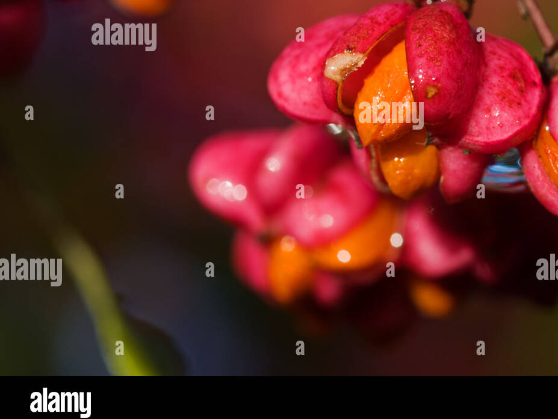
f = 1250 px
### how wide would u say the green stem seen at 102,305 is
0.003m

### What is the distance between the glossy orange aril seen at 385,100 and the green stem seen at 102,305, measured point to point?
0.044m

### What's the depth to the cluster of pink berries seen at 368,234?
0.109m

